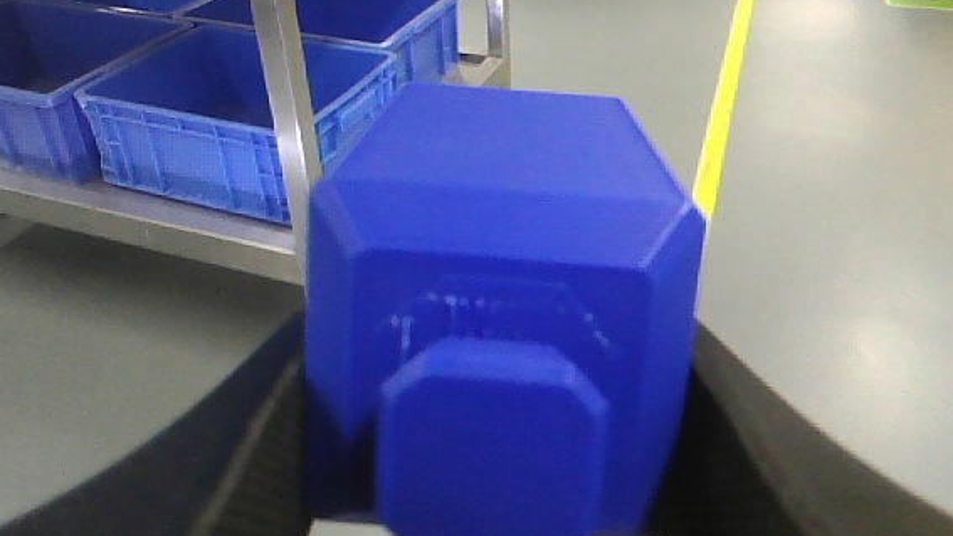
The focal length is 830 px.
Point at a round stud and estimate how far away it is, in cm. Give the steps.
Position in the image: (498, 293)
Endpoints: (308, 308), (693, 339)
Size in the image = sqrt((693 - 308)**2 + (339 - 308)**2) = 386 px
True size ~ 4.5 cm
Depth = focal length * true size / size in the image = 830 * 4.5 / 386 = 9.7 cm
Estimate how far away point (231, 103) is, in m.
1.606
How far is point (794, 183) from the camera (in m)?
2.055
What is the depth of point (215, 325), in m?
1.656
